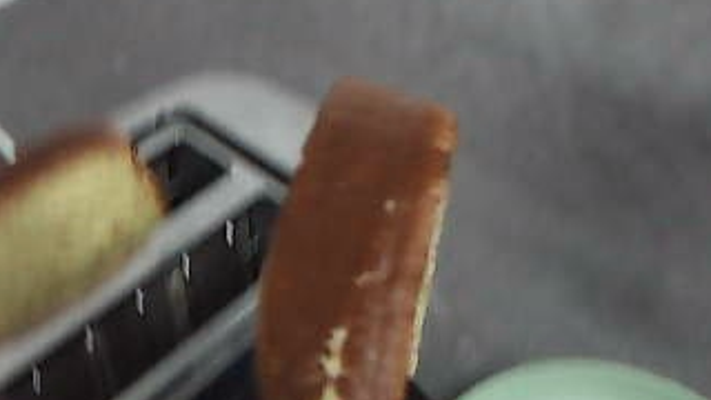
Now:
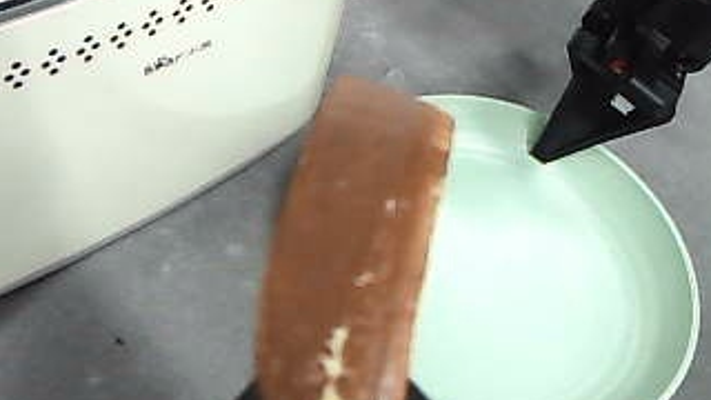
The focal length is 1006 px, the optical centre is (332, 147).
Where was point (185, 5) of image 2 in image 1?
out of view
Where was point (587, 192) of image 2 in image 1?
out of view
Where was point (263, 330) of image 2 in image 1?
moved
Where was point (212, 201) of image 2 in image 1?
out of view
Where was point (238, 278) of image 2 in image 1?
out of view
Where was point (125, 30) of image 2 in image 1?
out of view
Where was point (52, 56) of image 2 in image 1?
out of view
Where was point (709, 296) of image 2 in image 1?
out of view
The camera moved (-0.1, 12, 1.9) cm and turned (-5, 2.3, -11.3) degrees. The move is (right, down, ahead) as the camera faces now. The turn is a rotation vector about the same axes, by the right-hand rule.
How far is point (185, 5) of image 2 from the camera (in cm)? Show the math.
Same point in image 1: out of view, so can't triangulate
Depth by eye ≈ 37.8 cm
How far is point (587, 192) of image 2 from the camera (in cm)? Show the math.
Same point in image 1: out of view, so can't triangulate
Depth by eye ≈ 54.6 cm
